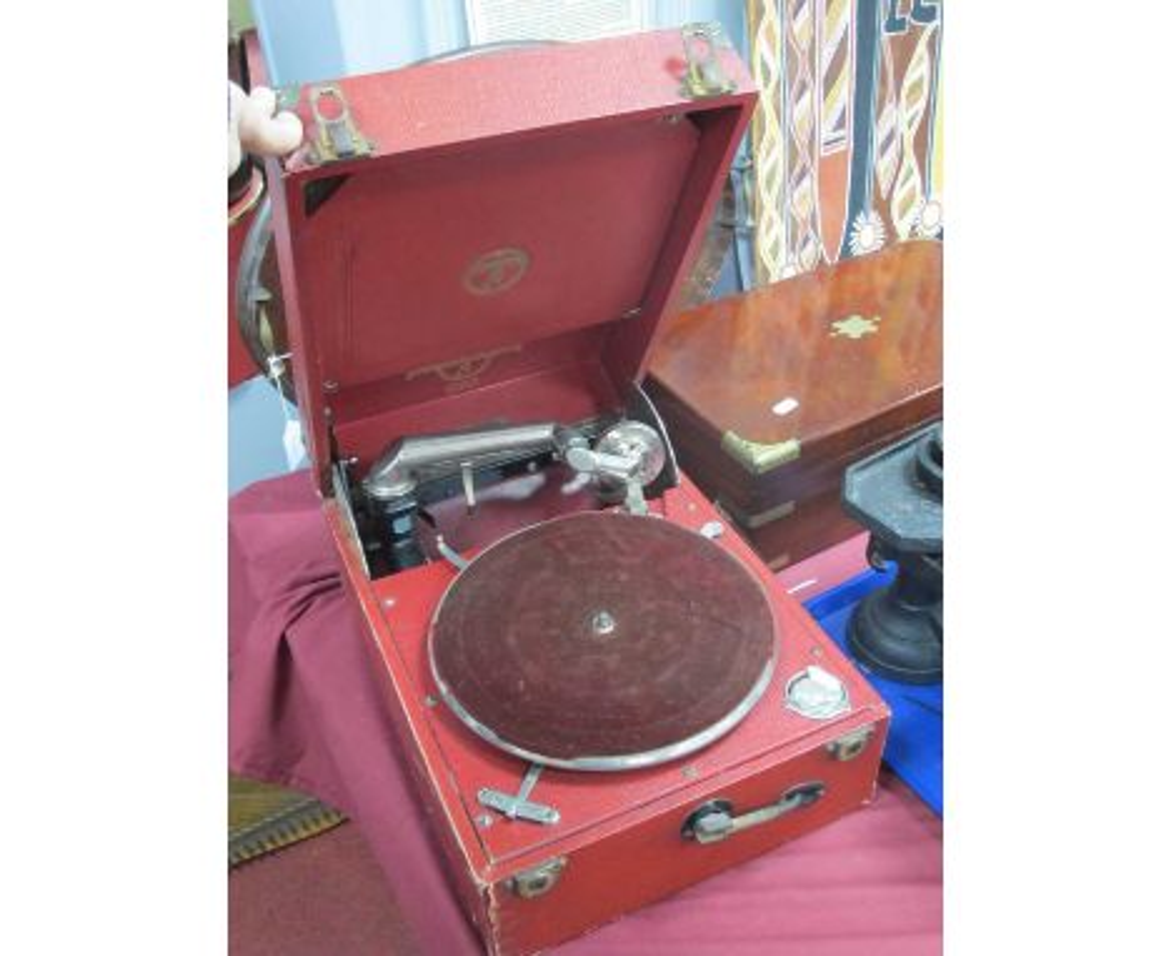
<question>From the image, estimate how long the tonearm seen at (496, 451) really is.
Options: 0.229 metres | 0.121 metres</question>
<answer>0.229 metres</answer>
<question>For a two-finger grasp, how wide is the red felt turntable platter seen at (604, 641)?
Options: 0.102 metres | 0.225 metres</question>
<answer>0.225 metres</answer>
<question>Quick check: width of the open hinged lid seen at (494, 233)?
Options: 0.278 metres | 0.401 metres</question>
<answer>0.278 metres</answer>
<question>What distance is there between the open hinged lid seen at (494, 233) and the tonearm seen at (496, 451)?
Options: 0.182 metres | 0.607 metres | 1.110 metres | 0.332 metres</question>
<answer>0.182 metres</answer>
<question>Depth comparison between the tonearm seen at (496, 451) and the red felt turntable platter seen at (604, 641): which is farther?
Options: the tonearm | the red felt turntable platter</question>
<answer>the tonearm</answer>
